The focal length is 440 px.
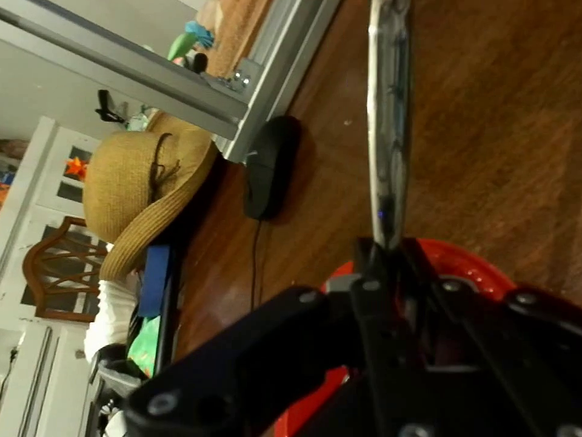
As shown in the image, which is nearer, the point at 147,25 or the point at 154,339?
the point at 154,339

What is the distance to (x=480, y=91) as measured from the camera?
24.6cm

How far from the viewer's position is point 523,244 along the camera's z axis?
0.197 meters

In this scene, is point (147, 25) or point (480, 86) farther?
point (147, 25)

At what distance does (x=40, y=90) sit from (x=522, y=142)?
220.7cm

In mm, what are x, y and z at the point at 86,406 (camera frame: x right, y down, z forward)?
(-673, 619, 1485)

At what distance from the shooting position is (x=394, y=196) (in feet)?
0.485

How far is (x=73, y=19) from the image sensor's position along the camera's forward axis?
14.87 inches

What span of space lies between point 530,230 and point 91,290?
5.876 feet

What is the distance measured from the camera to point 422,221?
252 mm

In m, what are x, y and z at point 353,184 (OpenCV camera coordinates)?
(0.045, -0.024, 0.322)

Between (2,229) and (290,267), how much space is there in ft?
5.701

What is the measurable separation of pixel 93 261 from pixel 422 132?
5.772ft

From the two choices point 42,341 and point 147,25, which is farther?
point 147,25

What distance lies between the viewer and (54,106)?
2057mm

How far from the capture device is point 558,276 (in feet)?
0.591

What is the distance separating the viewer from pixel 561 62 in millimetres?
208
